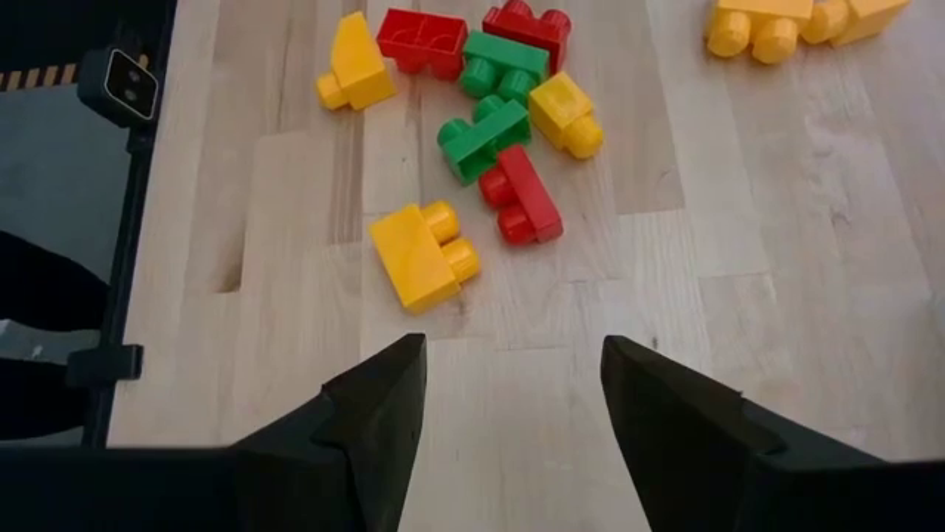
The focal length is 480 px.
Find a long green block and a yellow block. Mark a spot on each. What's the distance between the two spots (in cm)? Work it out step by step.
Long green block: at (507, 65), depth ≈ 34.8 cm
Yellow block: at (356, 86), depth ≈ 36.3 cm
Gap across the image ≈ 11.4 cm
Depth gap = 36.3 - 34.8 = 1.5 cm
Straight-line distance = sqrt(gap across the image^2 + depth gap^2) = sqrt(11.4^2 + 1.5^2) = 11.5 cm
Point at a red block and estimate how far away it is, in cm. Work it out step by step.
Location: (510, 183)
Opposite edges: (497, 158), (539, 242)
Apparent size = sqrt((539 - 497)^2 + (242 - 158)^2) = 94 px
True size ≈ 6.4 cm
Depth = focal length * true size / apparent size = 480 * 6.4 / 94 = 32.7 cm
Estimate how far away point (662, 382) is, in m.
0.08
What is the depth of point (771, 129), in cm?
34.4
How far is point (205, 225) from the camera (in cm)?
37.4
